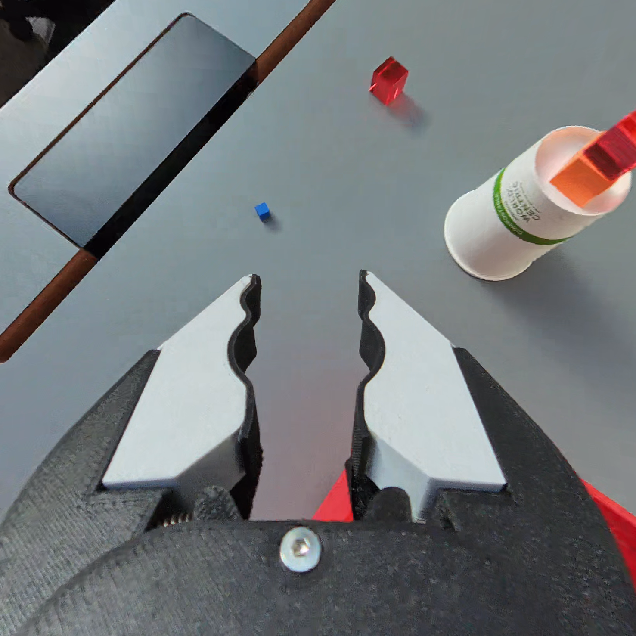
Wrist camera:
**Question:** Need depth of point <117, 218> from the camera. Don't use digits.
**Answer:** Three hundred nineteen millimetres.

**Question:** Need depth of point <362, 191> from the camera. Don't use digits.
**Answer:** Three hundred twenty-eight millimetres.

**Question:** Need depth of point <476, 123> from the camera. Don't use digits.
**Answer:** Three hundred forty-three millimetres.

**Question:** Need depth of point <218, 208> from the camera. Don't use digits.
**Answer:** Three hundred twenty millimetres.

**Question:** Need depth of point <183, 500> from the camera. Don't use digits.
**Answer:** Sixty-five millimetres.

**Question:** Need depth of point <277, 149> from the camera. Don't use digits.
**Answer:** Three hundred thirty millimetres.

